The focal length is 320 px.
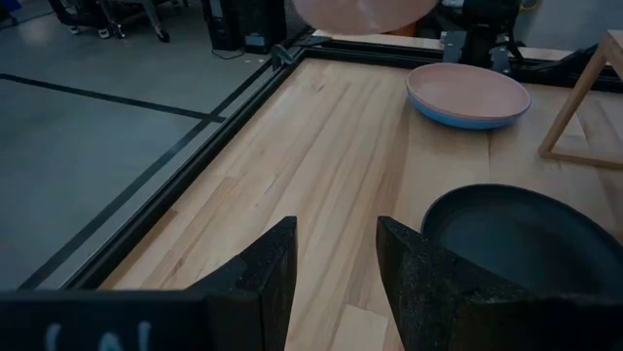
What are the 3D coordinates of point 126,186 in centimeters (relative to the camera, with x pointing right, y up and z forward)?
(-103.2, -4.2, 172.2)

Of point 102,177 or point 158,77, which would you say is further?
point 158,77

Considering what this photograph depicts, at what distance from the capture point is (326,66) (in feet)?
2.26

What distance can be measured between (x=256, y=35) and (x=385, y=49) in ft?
8.40

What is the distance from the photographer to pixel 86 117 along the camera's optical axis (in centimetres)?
227.5

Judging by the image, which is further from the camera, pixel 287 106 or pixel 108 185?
pixel 108 185

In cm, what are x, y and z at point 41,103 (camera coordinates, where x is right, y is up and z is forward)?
(-214.8, 59.3, 245.8)

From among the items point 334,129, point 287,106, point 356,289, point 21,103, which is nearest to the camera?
point 356,289

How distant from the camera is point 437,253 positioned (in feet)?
0.25

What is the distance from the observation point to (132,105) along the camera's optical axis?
7.822ft

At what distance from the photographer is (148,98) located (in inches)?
96.58

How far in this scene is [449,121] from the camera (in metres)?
0.48

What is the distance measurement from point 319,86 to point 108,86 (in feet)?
8.95

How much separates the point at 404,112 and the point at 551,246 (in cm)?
29.6

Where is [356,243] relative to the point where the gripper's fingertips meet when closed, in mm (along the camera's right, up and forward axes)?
(38, -53, 245)

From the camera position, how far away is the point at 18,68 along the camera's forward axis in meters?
2.96

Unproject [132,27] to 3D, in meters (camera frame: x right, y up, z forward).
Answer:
(-2.125, 1.775, 3.665)

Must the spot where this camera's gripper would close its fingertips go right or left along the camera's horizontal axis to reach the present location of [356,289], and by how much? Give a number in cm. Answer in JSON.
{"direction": "right", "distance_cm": 3.3}

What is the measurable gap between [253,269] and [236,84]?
268.2cm

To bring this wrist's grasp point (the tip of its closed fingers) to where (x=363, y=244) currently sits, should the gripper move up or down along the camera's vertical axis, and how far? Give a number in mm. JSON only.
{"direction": "down", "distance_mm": 54}

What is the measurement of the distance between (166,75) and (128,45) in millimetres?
1033

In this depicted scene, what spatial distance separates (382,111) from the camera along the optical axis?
0.55m

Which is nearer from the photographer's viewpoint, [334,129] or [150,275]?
[150,275]

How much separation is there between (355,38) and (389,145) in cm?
42.4

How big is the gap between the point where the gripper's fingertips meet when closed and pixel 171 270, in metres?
0.29

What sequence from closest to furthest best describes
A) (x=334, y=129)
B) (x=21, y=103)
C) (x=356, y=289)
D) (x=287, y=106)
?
(x=356, y=289) < (x=334, y=129) < (x=287, y=106) < (x=21, y=103)

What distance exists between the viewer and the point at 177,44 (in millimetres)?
3256
